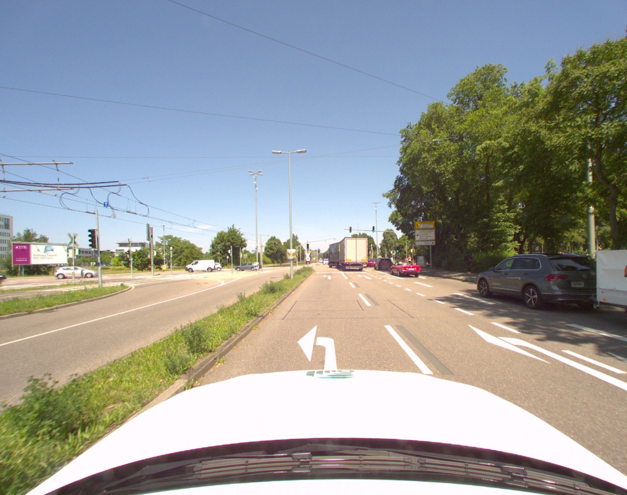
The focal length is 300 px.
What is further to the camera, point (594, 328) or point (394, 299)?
point (394, 299)

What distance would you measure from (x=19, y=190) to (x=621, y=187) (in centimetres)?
3137

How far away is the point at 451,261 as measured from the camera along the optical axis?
28.4 m

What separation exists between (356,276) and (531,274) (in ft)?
52.6

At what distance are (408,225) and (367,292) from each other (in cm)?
3023

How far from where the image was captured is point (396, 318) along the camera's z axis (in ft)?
24.2

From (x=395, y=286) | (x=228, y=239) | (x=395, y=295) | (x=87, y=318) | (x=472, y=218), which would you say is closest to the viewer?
(x=87, y=318)

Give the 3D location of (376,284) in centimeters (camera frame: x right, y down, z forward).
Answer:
(369, 212, 1675)

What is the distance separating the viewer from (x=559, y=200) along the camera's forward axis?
15892 millimetres

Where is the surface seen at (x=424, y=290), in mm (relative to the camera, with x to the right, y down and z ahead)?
(5305, 1989, 13719)

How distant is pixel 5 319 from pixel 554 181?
77.4 feet

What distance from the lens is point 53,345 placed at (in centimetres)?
593

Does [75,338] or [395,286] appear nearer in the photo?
[75,338]

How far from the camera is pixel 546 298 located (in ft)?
25.9

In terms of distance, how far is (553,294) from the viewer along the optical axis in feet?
25.1

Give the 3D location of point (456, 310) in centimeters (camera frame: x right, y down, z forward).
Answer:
(408, 179, 820)

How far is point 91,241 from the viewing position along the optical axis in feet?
56.9

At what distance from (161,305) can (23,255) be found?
63.7 m

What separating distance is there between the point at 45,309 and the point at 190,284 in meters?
9.38

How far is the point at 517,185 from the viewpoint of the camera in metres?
16.2

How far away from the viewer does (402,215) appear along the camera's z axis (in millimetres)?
36736

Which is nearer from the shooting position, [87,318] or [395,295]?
[87,318]

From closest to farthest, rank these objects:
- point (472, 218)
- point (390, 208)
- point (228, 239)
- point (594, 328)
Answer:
point (594, 328) → point (472, 218) → point (390, 208) → point (228, 239)
